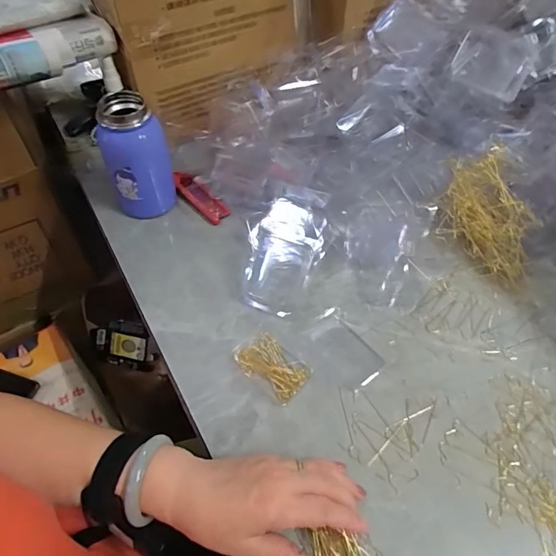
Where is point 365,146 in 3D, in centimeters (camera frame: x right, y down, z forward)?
(11.9, -17.8, 57.8)

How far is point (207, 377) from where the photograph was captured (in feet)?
1.402

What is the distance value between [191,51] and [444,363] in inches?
19.93

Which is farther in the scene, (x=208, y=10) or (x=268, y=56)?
(x=268, y=56)

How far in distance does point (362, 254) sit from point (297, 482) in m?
0.284

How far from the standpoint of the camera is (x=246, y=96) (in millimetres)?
650

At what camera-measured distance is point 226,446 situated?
0.385 meters

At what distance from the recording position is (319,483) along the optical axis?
328 mm

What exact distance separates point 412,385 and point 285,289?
169 millimetres

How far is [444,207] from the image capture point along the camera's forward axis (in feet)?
1.804

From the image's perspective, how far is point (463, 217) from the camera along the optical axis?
528 mm

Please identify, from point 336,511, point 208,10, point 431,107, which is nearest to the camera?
point 336,511

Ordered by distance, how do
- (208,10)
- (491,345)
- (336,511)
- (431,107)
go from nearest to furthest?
(336,511) < (491,345) < (208,10) < (431,107)

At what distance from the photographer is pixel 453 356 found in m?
0.450

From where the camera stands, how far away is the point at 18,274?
748mm

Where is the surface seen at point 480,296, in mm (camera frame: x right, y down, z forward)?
(238, 22, 498)

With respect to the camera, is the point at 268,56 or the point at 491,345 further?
the point at 268,56

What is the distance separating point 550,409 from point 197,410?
344 millimetres

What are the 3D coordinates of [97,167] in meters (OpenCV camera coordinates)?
(-0.267, -0.164, 0.629)

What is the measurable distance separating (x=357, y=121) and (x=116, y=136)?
32.9 cm

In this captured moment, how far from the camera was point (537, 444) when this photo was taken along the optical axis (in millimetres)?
395

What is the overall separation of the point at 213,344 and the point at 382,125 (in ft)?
1.245

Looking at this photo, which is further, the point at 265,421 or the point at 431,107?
the point at 431,107
